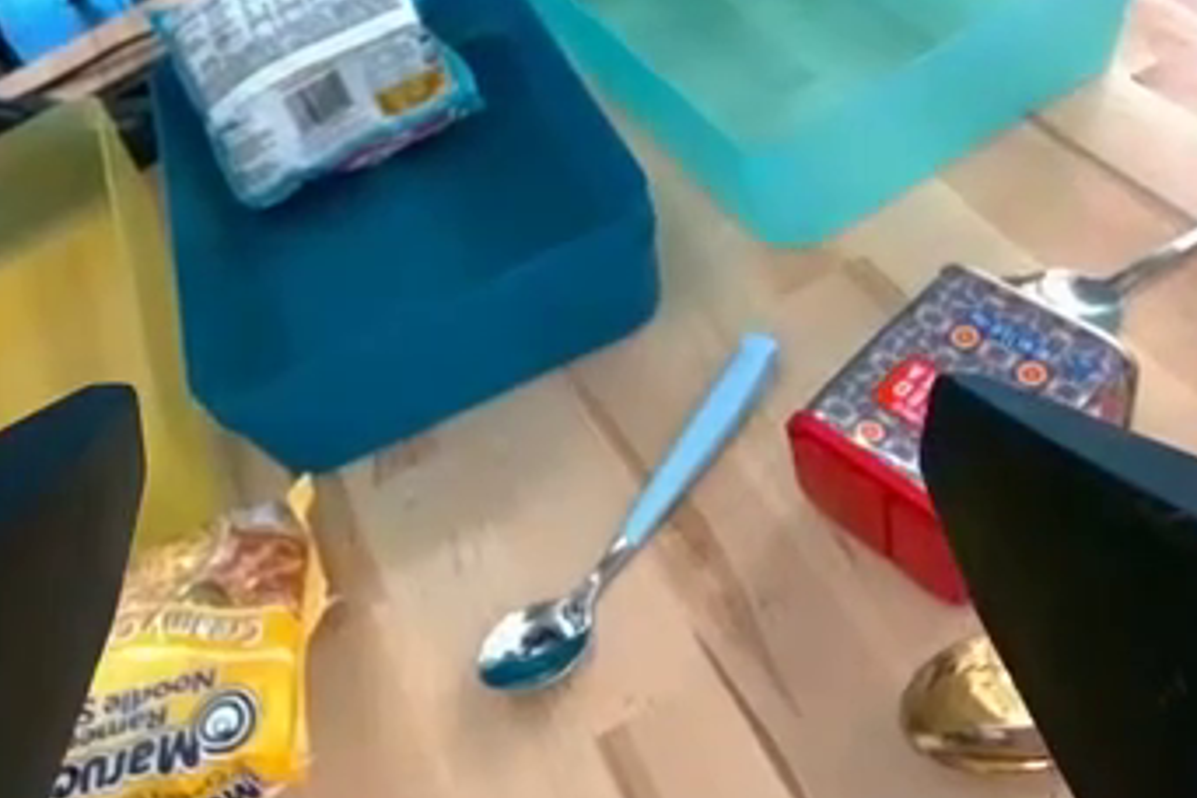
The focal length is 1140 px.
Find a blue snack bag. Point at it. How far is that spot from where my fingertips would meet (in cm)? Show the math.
Where the fingertips would meet: at (565, 442), depth ≈ 10.9 cm
Blue snack bag: at (323, 78), depth ≈ 54.2 cm
Ahead = object depth - fingertip depth = 54.2 - 10.9 = 43.3 cm
Right of the fingertips ≈ -7.3 cm
Down from the fingertips ≈ -9.9 cm
Total distance = √(ahead² + right² + down²) = √(43.3² + (-7.3)² + (-9.9)²) = 45.0 cm
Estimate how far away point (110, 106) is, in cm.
65.6
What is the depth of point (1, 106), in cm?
59.9
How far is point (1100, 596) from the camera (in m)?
0.087
